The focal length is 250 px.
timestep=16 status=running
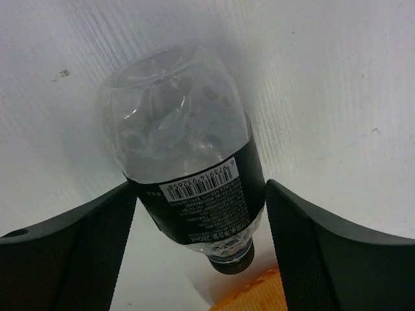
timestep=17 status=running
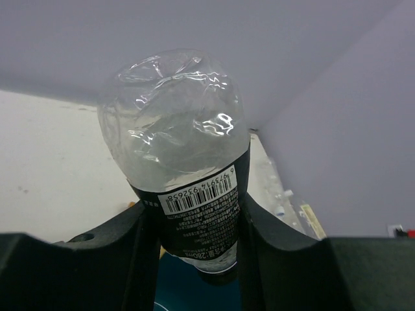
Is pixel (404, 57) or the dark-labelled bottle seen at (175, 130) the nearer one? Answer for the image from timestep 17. the dark-labelled bottle seen at (175, 130)
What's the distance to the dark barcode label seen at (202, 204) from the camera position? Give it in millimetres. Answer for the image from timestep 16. 110 millimeters
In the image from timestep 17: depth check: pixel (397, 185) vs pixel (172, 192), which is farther pixel (397, 185)
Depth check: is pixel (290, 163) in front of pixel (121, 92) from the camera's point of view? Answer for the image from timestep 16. nope
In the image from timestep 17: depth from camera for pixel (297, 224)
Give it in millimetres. 809 millimeters
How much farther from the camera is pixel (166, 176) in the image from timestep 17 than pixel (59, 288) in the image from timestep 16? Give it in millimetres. 20 millimeters
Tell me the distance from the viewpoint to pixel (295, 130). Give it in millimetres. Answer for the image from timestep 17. 984 millimeters
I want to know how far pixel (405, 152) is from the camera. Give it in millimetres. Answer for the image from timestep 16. 165 millimeters
